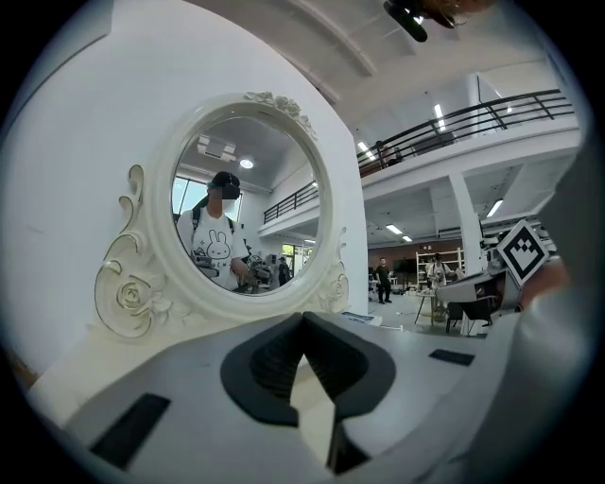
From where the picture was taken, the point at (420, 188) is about 80.4 in away.
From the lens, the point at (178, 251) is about 7.8 in away.
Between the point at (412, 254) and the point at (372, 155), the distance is 196.1 in.
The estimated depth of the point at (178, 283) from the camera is 7.5 in.
